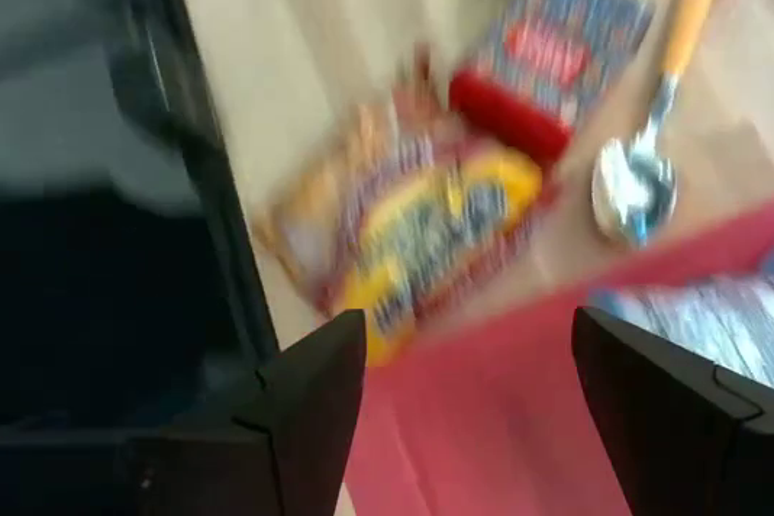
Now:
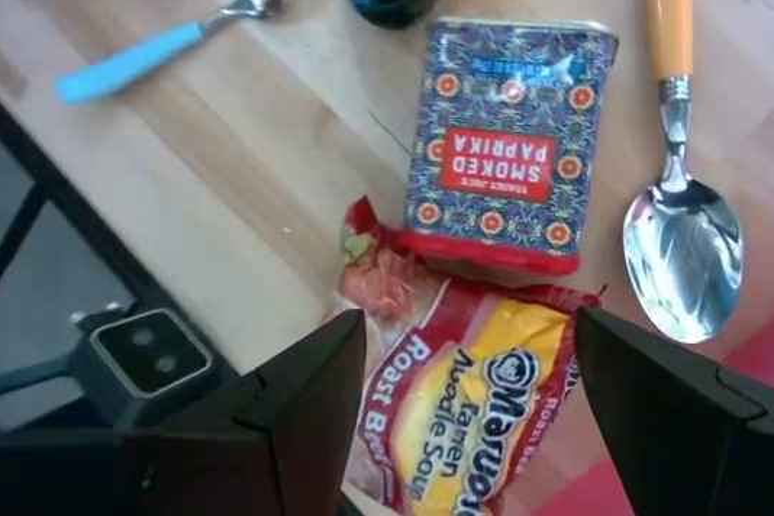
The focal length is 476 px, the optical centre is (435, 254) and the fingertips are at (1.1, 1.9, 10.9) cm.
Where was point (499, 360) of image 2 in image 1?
[481, 184]
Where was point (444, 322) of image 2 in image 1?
[453, 142]
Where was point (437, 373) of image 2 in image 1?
[431, 176]
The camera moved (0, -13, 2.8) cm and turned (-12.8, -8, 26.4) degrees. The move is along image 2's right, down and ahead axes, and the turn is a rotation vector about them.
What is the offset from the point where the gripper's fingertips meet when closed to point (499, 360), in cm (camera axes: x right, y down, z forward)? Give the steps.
In image 1: (481, 184)
Lens distortion: small
Corrected for the turn = (481, 184) rotated by (12.8, 8, -26.4) degrees = (488, 40)
Shift in y = 40 - 360 = -320 px
Pixels from centre = 40 - 254 = -214 px
Depth = (focal length × move down - pixels from centre × move ahead) / shift = (476 × (-13) - (-214) × 2.8) / (-320) = (-6188 - (-599.2)) / (-320) = -5588.8 / (-320) = 17.5 cm
Right of the camera = (x - centre x) × depth / focal length = (499 - 435) × 17.5 / 476 = 2.4 cm
Down from the camera = (y - centre y) × depth / focal length = (360 - 254) × 17.5 / 476 = 3.9 cm
From the fingertips = (right, down, depth) - fingertips = (2.4, 3.9, 17.5) - (1.1, 1.9, 10.9) = (1.3, 2.0, 6.6) cm
Would closing now pinch that exact spot? no
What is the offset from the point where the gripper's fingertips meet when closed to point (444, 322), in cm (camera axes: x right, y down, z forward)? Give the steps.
In image 1: (453, 142)
Lens distortion: small
Corrected for the turn = (453, 142) rotated by (12.8, 8, -26.4) degrees = (440, 12)
Shift in y = 12 - 322 = -310 px
Pixels from centre = 12 - 254 = -242 px
Depth = (focal length × move down - pixels from centre × move ahead) / shift = (476 × (-13) - (-242) × 2.8) / (-310) = (-6188 - (-677.6)) / (-310) = -5510.4 / (-310) = 17.8 cm
Right of the camera = (x - centre x) × depth / focal length = (444 - 435) × 17.8 / 476 = 0.3 cm
Down from the camera = (y - centre y) × depth / focal length = (322 - 254) × 17.8 / 476 = 2.5 cm
From the fingertips = (right, down, depth) - fingertips = (0.3, 2.5, 17.8) - (1.1, 1.9, 10.9) = (-0.8, 0.6, 6.9) cm
Would closing now pinch that exact spot? no
